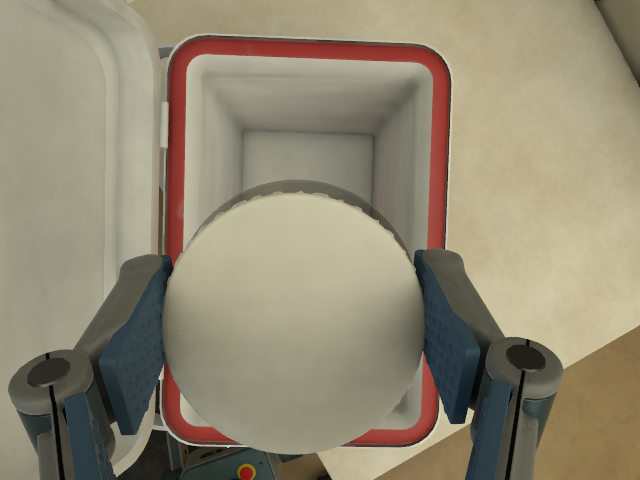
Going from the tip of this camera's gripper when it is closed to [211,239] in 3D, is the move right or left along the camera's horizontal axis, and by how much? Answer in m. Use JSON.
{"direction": "left", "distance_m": 0.022}

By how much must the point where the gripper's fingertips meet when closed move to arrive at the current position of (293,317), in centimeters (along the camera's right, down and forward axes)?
(0.0, 0.3, -0.9)

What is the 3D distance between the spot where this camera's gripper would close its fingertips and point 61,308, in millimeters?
291

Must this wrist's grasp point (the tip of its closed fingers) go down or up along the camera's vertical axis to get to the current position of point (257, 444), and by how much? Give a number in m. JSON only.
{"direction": "down", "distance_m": 0.038}

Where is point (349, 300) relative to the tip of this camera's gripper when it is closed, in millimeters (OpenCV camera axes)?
(15, -2, -8)

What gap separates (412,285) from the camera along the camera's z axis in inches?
4.99

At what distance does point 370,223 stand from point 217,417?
0.07m

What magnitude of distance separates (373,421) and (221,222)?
69mm

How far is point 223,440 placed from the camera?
425mm

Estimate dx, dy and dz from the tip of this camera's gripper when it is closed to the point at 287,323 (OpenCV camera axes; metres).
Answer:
(-0.002, 0.005, -0.009)

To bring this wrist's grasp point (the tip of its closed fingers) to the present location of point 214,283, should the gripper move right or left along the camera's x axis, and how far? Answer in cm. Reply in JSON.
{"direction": "left", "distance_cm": 2.1}

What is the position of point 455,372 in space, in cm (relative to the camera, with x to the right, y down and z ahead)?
(3.1, 3.0, 10.5)

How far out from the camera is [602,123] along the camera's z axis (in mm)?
711

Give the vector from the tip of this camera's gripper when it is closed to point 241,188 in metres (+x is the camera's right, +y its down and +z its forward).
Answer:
(-0.107, -0.093, 0.536)

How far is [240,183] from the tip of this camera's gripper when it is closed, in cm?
55.0

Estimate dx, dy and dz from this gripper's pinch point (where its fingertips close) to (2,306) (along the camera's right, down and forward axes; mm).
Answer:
(-201, 26, 168)

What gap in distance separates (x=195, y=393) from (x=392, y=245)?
67 mm

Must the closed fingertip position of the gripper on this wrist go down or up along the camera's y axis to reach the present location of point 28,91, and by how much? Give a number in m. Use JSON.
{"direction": "up", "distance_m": 0.120}

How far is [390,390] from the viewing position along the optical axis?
0.13 metres

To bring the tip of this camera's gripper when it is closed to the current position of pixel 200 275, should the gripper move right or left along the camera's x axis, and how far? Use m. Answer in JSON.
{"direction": "left", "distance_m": 0.025}
